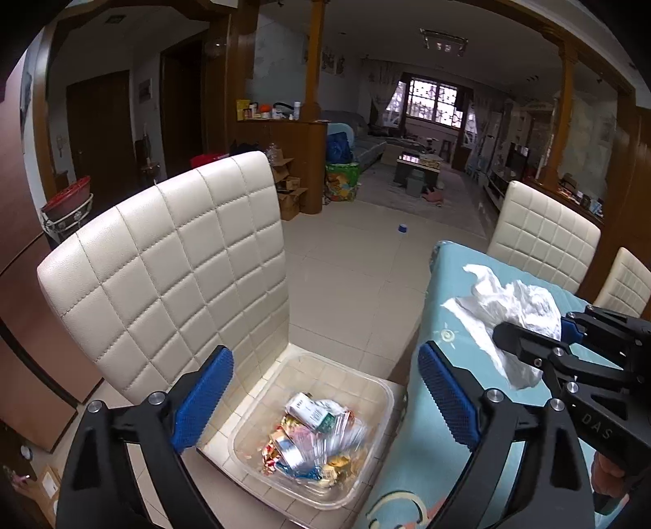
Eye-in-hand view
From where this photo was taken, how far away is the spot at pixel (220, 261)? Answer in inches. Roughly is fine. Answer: 14
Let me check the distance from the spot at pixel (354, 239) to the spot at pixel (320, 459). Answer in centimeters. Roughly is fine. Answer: 175
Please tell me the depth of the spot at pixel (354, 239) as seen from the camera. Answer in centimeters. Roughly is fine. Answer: 201
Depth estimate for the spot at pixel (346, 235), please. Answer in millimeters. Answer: 2033
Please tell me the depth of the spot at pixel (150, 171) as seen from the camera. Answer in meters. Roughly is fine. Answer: 2.54
